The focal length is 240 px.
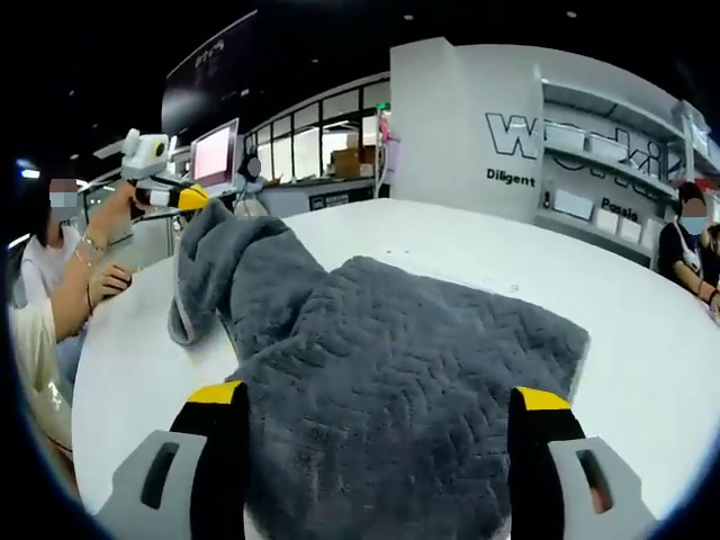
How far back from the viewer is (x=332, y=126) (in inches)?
143.83

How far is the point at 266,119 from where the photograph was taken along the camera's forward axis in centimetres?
451.9

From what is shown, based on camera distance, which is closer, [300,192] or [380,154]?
[300,192]

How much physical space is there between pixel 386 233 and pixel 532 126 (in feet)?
7.667

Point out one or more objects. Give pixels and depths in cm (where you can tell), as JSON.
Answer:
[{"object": "monitor", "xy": [214, 155], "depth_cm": 62.1}, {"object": "towel", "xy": [394, 360]}]

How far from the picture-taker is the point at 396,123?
2.304m

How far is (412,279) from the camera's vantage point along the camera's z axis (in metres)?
0.227

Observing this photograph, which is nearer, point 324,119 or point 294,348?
point 294,348

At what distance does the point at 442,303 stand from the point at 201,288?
25.6 cm

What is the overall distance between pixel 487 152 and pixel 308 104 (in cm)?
372.9

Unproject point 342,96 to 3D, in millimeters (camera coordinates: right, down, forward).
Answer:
(-543, -3243, 3223)

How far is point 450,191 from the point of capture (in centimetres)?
239.7

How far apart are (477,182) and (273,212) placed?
2283 millimetres

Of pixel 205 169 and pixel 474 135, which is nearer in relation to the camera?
pixel 205 169

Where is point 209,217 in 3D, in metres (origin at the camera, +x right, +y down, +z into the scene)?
(-0.220, -0.085, 0.257)

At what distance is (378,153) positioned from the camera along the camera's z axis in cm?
244.8

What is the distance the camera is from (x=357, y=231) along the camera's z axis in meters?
0.584

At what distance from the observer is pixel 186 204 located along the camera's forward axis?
9.75 inches
